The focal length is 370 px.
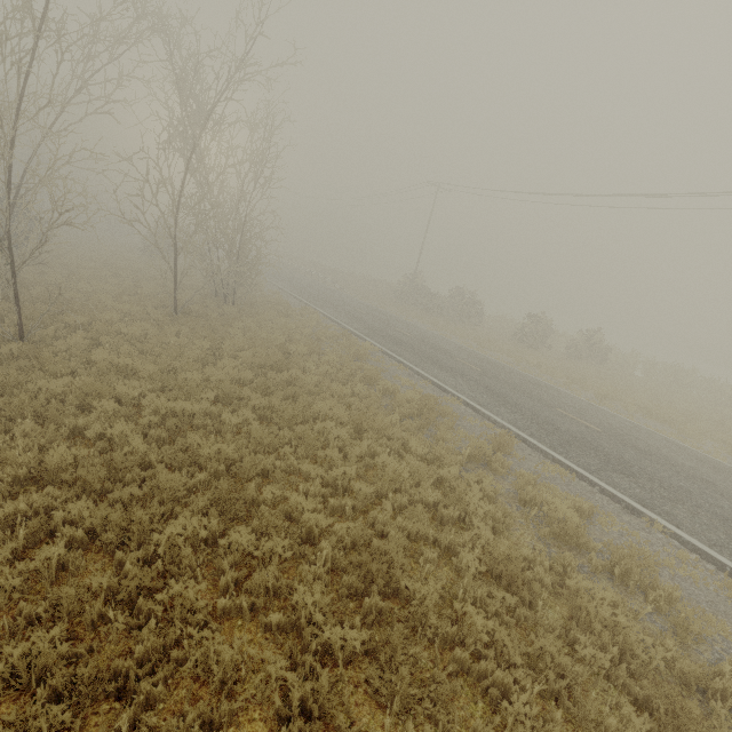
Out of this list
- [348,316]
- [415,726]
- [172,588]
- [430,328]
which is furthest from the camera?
[430,328]

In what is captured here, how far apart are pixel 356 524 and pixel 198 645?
284 cm

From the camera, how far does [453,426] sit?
1117 centimetres

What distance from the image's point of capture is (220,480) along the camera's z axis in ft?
22.0

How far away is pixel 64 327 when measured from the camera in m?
12.8

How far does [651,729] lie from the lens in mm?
4332

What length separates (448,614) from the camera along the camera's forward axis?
16.6 ft

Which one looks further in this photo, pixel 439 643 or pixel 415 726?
pixel 439 643

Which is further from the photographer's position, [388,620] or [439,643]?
[388,620]

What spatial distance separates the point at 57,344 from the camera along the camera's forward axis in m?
11.0

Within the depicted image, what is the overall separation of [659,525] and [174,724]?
9663mm

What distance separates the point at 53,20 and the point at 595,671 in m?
17.0

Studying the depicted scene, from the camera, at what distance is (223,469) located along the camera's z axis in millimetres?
7059

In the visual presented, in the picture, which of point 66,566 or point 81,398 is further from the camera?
point 81,398

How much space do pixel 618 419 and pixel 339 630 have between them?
15188 millimetres

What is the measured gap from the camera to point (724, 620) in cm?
603

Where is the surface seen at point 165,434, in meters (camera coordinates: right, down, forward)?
(-4.21, 1.43, 7.68)

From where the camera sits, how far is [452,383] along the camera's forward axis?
1508 cm

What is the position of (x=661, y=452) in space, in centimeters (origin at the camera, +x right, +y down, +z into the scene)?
(988, 288, 1223)

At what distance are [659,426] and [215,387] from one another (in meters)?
18.1

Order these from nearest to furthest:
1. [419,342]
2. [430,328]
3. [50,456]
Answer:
[50,456]
[419,342]
[430,328]

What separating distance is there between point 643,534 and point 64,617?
33.9 ft
